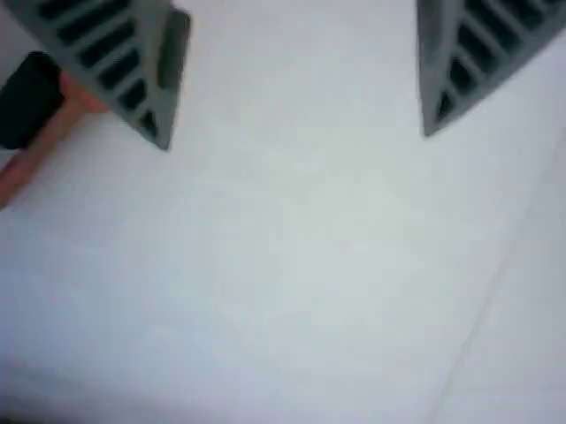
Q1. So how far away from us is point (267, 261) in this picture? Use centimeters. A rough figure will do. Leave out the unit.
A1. 29

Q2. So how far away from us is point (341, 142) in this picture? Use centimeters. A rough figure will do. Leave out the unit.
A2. 31

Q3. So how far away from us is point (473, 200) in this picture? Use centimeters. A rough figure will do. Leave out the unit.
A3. 31

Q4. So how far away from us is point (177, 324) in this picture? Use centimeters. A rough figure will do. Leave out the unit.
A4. 27

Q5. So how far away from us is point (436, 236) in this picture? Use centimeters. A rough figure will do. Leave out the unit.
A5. 31

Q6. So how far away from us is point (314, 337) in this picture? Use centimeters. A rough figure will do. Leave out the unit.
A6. 29

